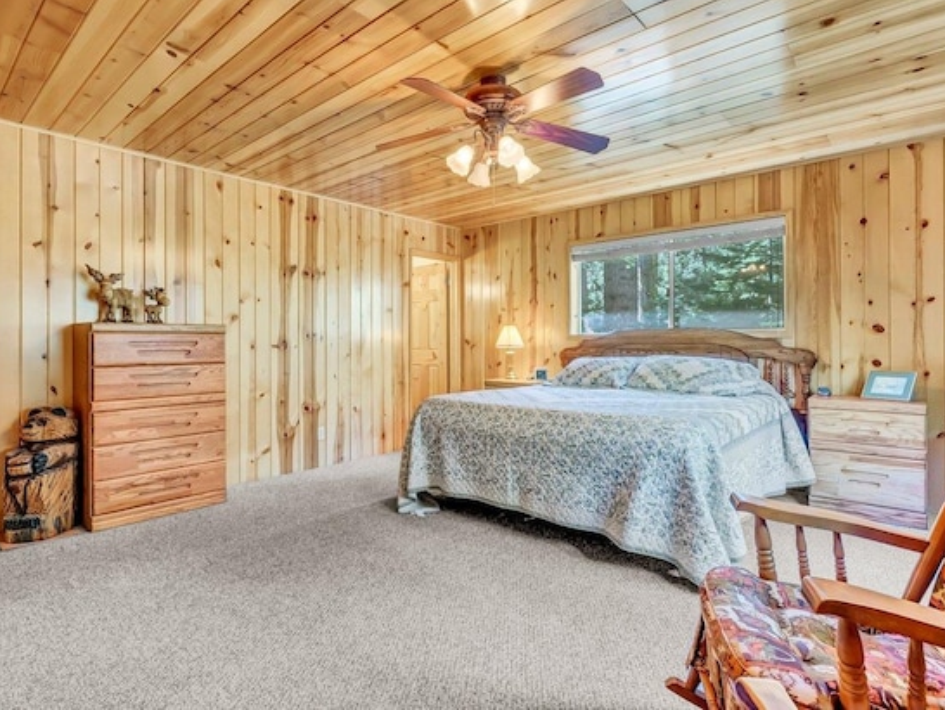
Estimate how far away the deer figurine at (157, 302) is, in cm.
343.8
